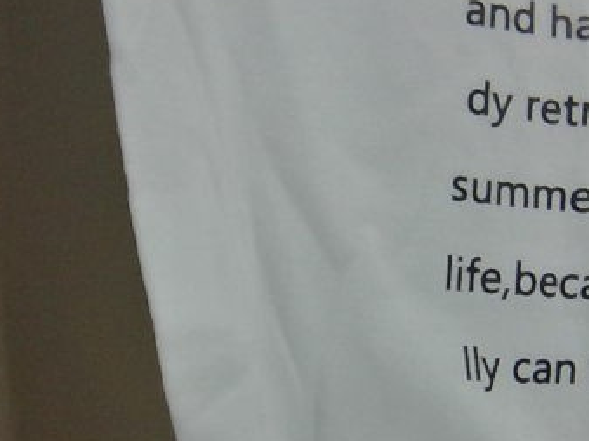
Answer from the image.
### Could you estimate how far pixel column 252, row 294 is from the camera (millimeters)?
Roughly 178 mm.

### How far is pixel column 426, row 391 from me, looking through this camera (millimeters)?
The camera is 198 mm from pixel column 426, row 391.

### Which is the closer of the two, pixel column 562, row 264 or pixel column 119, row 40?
Pixel column 119, row 40 sits closer.

